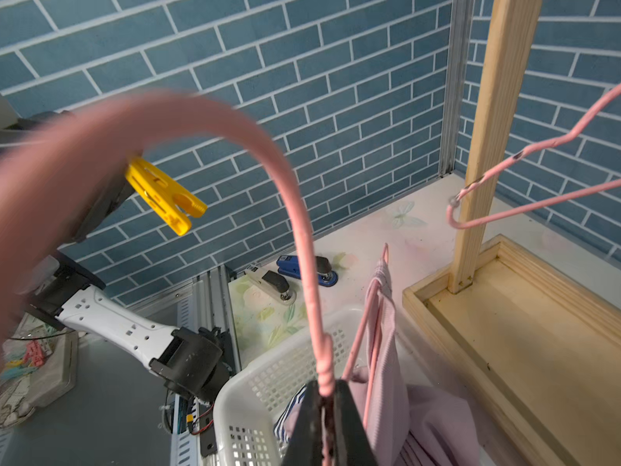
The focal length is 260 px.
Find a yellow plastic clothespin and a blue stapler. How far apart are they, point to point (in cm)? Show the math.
Yellow plastic clothespin: at (166, 196), depth ~ 15.7 cm
Blue stapler: at (288, 264), depth ~ 61.5 cm
Gap in the image plane ~ 7.8 cm
Depth gap = 61.5 - 15.7 = 45.8 cm
Total distance = sqrt(gap in the image plane**2 + depth gap**2) = sqrt(7.8**2 + 45.8**2) = 46.5 cm
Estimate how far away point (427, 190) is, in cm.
75.4
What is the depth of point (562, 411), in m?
0.36
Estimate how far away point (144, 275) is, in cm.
64.5
